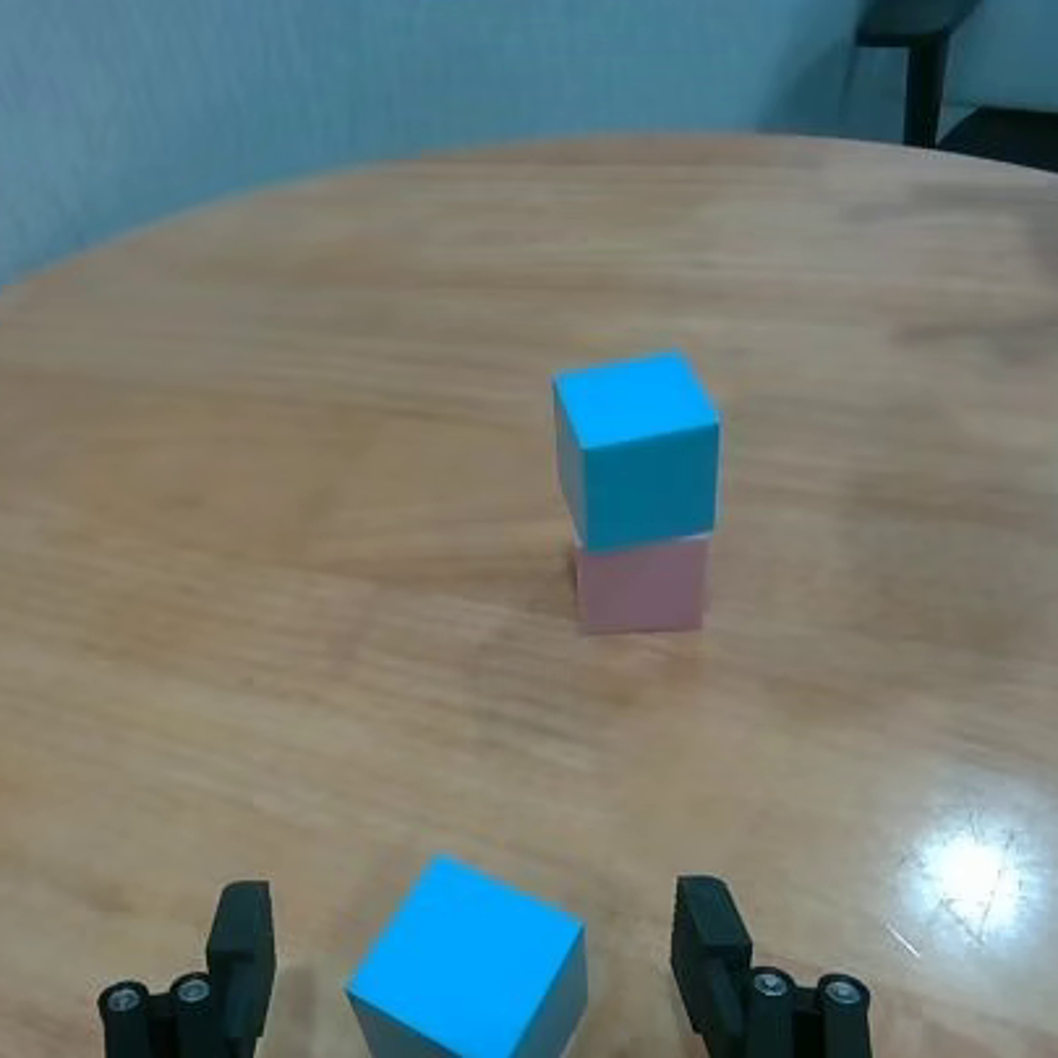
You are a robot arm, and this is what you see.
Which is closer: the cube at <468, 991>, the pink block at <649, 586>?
cube

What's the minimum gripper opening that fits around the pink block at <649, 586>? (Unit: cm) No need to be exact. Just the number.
3

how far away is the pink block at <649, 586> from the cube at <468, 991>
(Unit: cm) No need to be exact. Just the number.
11

